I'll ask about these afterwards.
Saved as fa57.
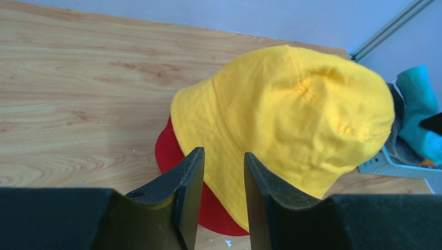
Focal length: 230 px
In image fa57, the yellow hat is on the right.
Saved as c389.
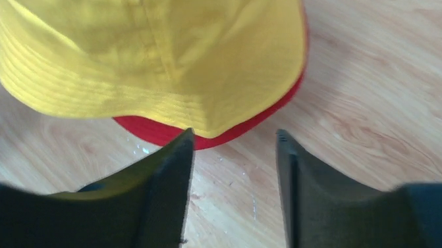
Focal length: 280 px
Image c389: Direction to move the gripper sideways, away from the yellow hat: right.
